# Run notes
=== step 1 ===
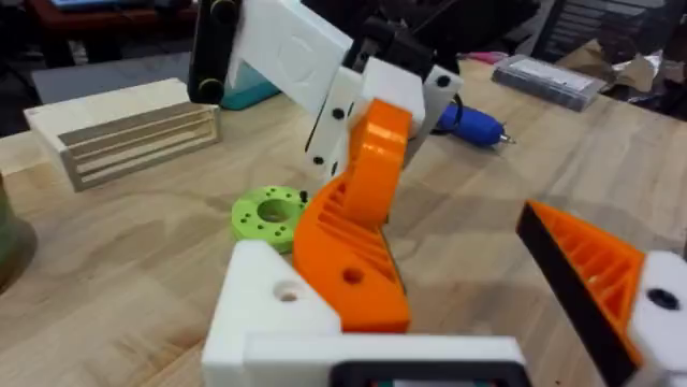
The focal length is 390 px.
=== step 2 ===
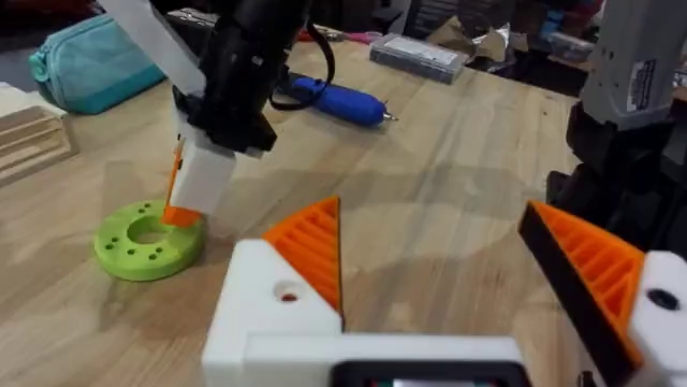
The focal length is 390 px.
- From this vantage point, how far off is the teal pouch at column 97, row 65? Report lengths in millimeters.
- 518mm
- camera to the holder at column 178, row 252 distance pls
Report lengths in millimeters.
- 335mm
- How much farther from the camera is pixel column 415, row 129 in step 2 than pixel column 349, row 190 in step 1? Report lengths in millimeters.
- 457mm
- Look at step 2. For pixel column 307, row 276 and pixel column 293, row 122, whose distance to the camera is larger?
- pixel column 293, row 122
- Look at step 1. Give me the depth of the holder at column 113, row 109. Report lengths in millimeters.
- 466mm
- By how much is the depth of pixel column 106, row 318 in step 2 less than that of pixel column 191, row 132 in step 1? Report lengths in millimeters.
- 215mm
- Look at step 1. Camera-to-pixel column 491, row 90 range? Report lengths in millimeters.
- 787mm
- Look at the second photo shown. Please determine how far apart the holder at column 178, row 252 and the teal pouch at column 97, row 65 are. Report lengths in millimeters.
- 342mm
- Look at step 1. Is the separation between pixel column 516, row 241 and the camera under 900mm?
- yes
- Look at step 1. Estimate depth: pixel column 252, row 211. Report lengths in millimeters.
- 397mm
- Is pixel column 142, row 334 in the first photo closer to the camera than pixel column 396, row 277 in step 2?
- yes
